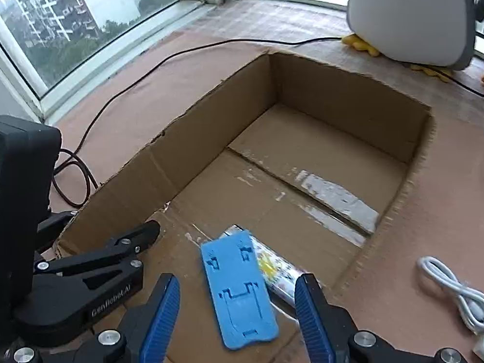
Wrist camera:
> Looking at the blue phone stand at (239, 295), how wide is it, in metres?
Side to side, the width of the blue phone stand at (239, 295) is about 0.038 metres.
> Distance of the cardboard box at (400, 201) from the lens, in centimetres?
Seen from the camera, the cardboard box at (400, 201) lies at a depth of 15.1 centimetres.
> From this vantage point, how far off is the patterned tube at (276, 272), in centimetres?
In camera coordinates, the patterned tube at (276, 272) has a depth of 19.7 centimetres.
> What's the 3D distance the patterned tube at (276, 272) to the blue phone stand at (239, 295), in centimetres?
The actual distance between the patterned tube at (276, 272) and the blue phone stand at (239, 295) is close to 2.9 centimetres.
